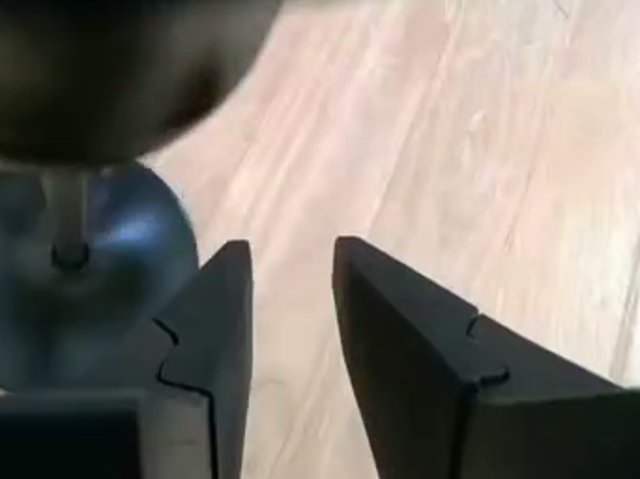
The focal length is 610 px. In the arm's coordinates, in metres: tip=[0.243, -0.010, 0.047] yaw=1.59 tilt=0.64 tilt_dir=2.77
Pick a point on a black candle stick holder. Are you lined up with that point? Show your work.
Black candle stick holder: pixel (62, 268)
Spot straight below the gripper: (207, 272)
Gap right in the image ~ -0.039 m
Gap up in the image ~ 0.000 m
Image right, in the arm's axes = (cos(yaw), sin(yaw)) = (cos(1.59), sin(1.59)) = (-0.019, 1.000)
Image up, in the arm's axes = (-sin(yaw), cos(yaw)) = (-1.000, -0.019)
Move = gap right * image right + gap up * image up = -0.039 * (-0.019, 1.000) + 0.000 * (-1.000, -0.019) = (0.001, -0.039) m
New position = tip + move = (0.243, -0.010) + (0.001, -0.039) = (0.244, -0.049) m
Length of the move = sqrt(0.001**2 + (-0.039)**2) = 0.039 m
Lined up (within 0.02 m)? 0.039 >= 0.02, so no
